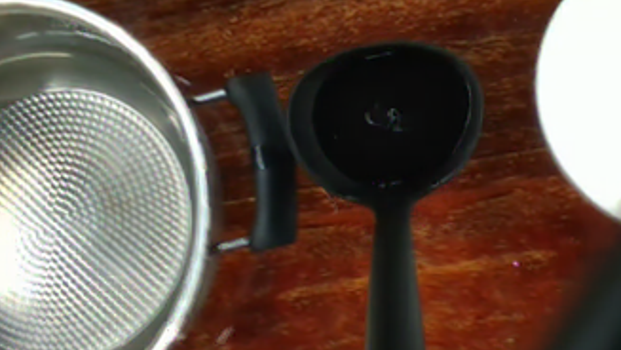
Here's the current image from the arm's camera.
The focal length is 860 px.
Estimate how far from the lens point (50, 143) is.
25 inches.
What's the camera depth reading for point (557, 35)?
19 inches.
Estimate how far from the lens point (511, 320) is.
22 inches.
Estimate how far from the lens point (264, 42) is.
24 inches.
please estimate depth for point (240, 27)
25 inches.
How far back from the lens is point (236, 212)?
24 inches.
